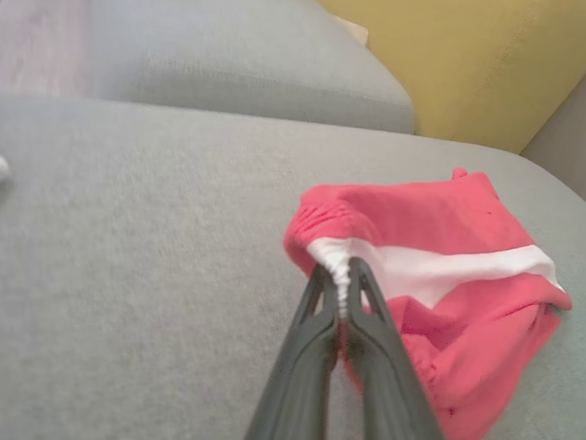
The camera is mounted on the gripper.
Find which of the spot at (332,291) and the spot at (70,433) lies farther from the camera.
The spot at (70,433)
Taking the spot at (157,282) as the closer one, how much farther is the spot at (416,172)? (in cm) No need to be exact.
18 centimeters
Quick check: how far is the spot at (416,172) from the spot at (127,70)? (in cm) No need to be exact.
42 centimeters
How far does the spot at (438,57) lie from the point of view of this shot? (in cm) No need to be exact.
74 centimeters
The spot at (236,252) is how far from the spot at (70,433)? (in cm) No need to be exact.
12 centimeters
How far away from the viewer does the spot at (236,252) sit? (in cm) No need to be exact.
22 centimeters
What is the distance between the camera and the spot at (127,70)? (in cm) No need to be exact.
53 centimeters
